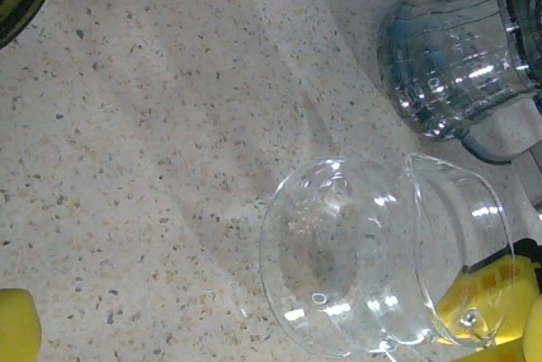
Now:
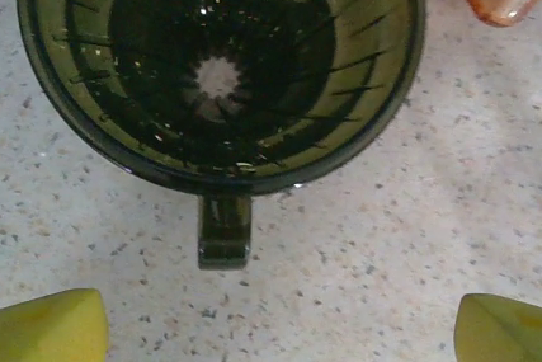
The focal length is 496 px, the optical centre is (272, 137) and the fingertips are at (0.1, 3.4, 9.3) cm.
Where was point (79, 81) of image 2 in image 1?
out of view
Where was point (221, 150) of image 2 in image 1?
out of view
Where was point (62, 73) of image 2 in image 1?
out of view
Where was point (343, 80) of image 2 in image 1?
out of view
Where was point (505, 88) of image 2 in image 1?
[172, 19]
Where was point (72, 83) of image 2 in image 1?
out of view
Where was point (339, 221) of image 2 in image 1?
[19, 156]
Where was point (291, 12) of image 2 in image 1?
out of view
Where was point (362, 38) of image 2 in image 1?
out of view
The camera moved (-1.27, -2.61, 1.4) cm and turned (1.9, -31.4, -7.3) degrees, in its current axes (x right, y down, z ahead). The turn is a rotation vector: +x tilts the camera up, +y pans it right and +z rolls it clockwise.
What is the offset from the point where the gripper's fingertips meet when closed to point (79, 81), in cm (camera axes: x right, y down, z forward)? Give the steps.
Match in image 1: out of view, so can't triangulate
Estimated depth ≈ 12.5 cm
Right of the camera = (x − centre x) × depth ÷ focal length = (79 − 272) × 12.5 ÷ 496 = -4.9 cm
Down from the camera = (y − centre y) × depth ÷ focal length = (81 − 137) × 12.5 ÷ 496 = -1.4 cm
Offset = (right, down, depth) − fingertips = (-4.9, -1.4, 12.5) − (0.1, 3.4, 9.3) = (-5.0, -4.8, 3.2) cm
Is that point where the fingertips would close? no
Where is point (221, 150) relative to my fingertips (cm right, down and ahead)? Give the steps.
Match in image 1: out of view, so can't triangulate
Estimated depth ≈ 15.0 cm
Right of the camera = (x − centre x) × depth ÷ focal length = (221 − 272) × 15.0 ÷ 496 = -1.5 cm
Down from the camera = (y − centre y) × depth ÷ focal length = (150 − 137) × 15.0 ÷ 496 = 0.4 cm
Offset = (right, down, depth) − fingertips = (-1.5, 0.4, 15.0) − (0.1, 3.4, 9.3) = (-1.6, -3.0, 5.7) cm
Is that point where the fingertips would close? no
